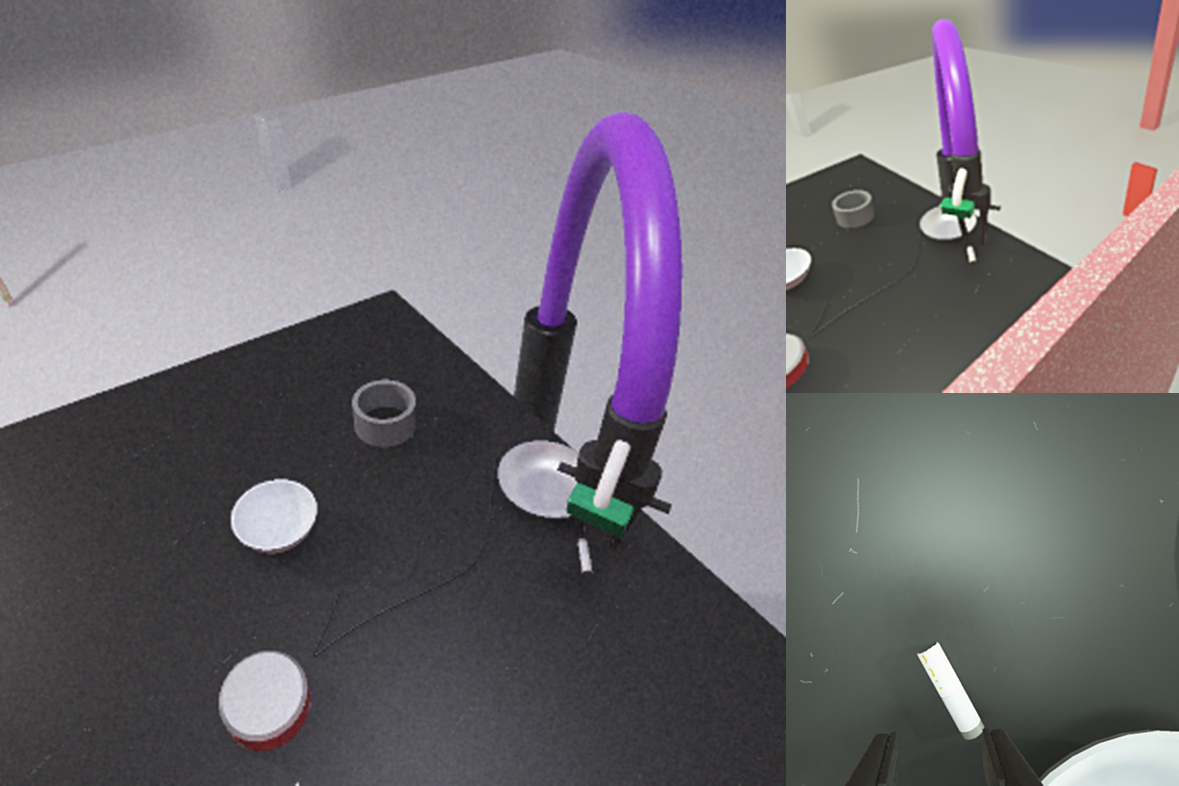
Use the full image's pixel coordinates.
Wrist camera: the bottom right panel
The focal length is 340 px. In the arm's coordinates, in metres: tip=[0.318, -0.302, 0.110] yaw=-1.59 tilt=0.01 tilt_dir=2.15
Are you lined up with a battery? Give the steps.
Battery: pixel (951, 690)
Where the gripper would land: (939, 706)
Error right in the image ≈ 0.006 m
Error up in the image ≈ 0.011 m
Image right, in the arm's axes = (cos(yaw), sin(yaw)) = (cos(-1.59), sin(-1.59)) = (-0.019, -1.000)
Image up, in the arm's axes = (-sin(yaw), cos(yaw)) = (1.000, -0.019)
Move = error right * image right + error up * image up = 0.006 * (-0.019, -1.000) + 0.011 * (1.000, -0.019) = (0.011, -0.006) m
Target = tip + move = (0.318, -0.302) + (0.011, -0.006) = (0.329, -0.308) m
Length of the move = sqrt(0.011^2 + (-0.006)^2) = 0.013 m
Lined up (within 0.02 m)? 0.013 < 0.02, so yes
